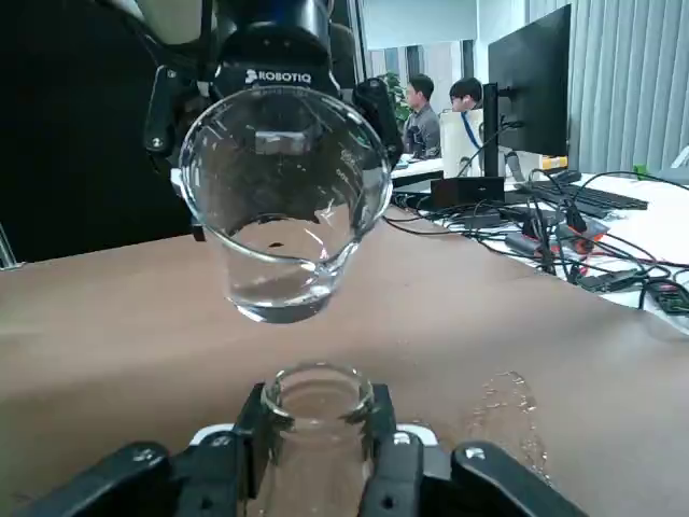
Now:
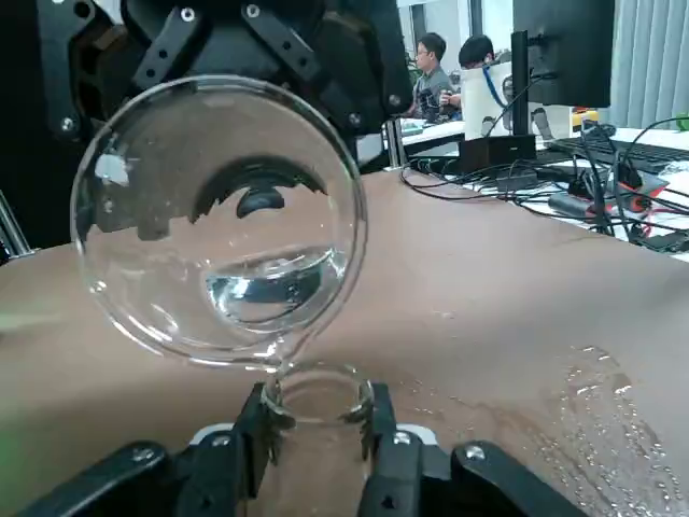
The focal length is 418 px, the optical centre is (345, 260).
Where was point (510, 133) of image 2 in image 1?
[482, 173]
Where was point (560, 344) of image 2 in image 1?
[487, 369]
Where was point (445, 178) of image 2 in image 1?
[419, 213]
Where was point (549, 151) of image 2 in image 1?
[518, 192]
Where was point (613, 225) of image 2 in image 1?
[554, 265]
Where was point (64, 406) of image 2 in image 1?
[35, 411]
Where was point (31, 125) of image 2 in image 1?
[28, 145]
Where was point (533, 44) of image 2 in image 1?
[503, 95]
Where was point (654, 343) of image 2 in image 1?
[565, 370]
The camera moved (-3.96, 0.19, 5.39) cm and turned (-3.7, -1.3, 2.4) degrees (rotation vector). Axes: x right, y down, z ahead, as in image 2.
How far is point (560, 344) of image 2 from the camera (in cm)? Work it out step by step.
Match in image 1: (487, 369)
Lens distortion: small
With the camera's turn undone = (487, 369) rotated by (3.7, 1.3, -2.4) degrees = (499, 335)
Parallax in x = 499 − 560 = -61 px
Pixels from centre = 499 − 345 = 154 px
Depth = (focal length × move right − pixels from centre × move ahead) ÷ parallax = (418 × (-3.96) − 154 × 5.39) ÷ (-61) = (-1655.28 − 830.06) ÷ (-61) = -2485.34 ÷ (-61) = 40.7 cm
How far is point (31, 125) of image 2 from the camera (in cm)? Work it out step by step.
Match in image 1: (28, 145)
Lens distortion: small
With the camera's turn undone = (28, 145) rotated by (3.7, 1.3, -2.4) degrees = (32, 131)
Parallax in y = 131 − 125 = 6 px, too small to triangulate
Estimated depth ≈ 108.6 cm
